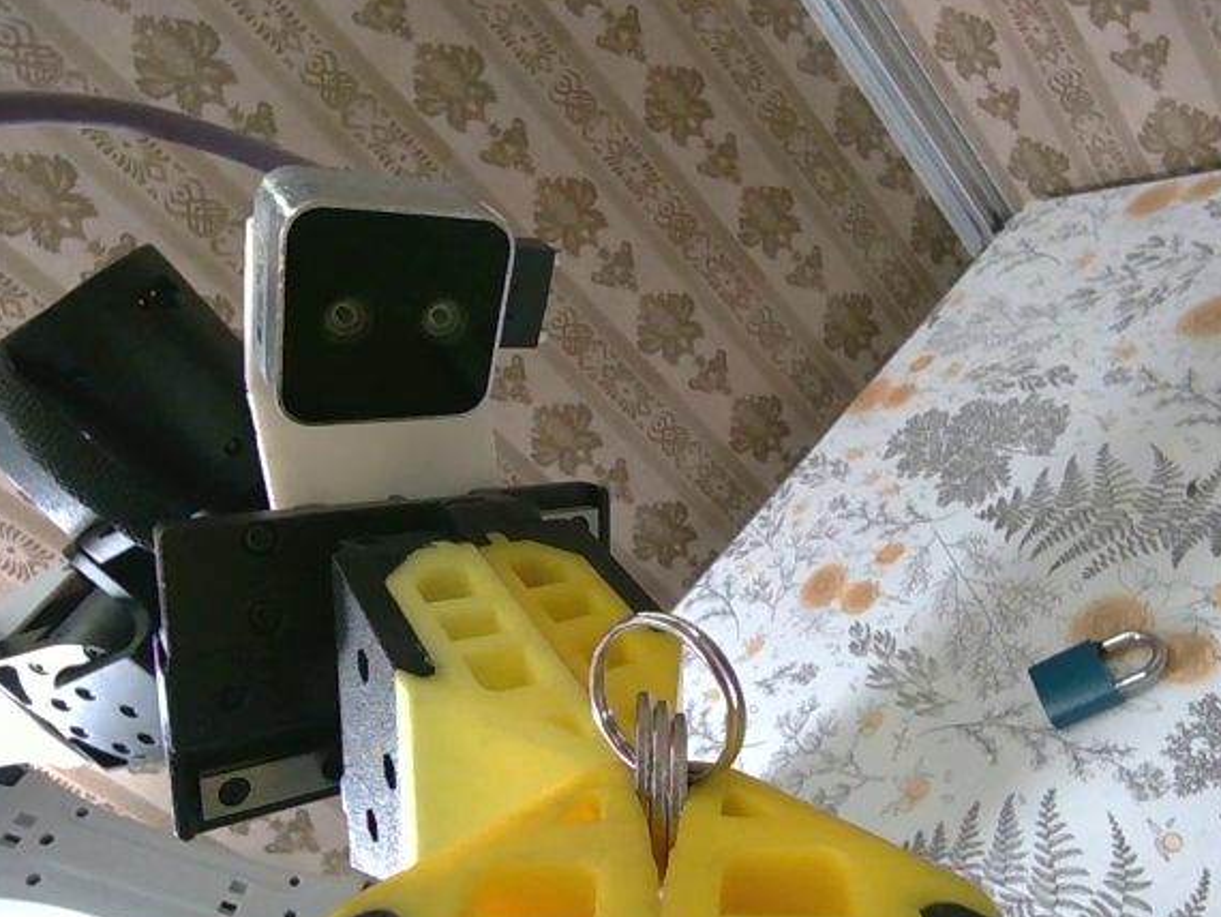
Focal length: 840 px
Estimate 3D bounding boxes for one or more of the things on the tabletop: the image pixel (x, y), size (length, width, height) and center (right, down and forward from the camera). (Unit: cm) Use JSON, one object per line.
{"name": "blue padlock", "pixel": [1074, 684], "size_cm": [6.1, 3.0, 1.5], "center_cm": [23.9, 10.5, 39.1]}

